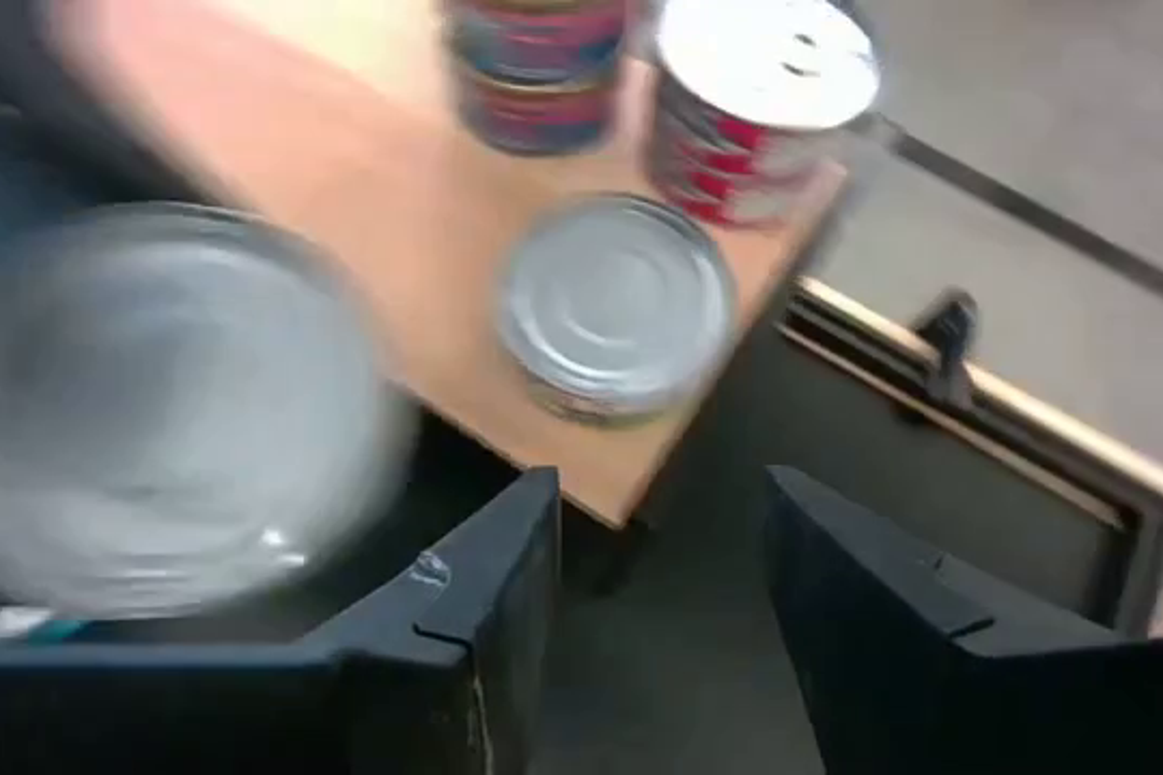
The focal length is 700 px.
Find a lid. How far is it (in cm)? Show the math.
Position in the image: (774, 61)
Edge pixels: (666, 65), (875, 65)
Size in pixels = 875 − 666 = 209 px
Physical size ≈ 8.0 cm
Distance from the camera = focal length × physical size ÷ size in pixels = 700 × 8.0 ÷ 209 = 26.8 cm
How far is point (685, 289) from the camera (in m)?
0.246
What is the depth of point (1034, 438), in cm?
41.7
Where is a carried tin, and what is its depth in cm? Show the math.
Position in the image: (535, 44)
Edge pixels: (455, 41), (621, 41)
Size in pixels = 621 − 455 = 166 px
Physical size ≈ 6.2 cm
Distance from the camera = focal length × physical size ÷ size in pixels = 700 × 6.2 ÷ 166 = 26.1 cm
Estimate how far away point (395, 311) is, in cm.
27.8
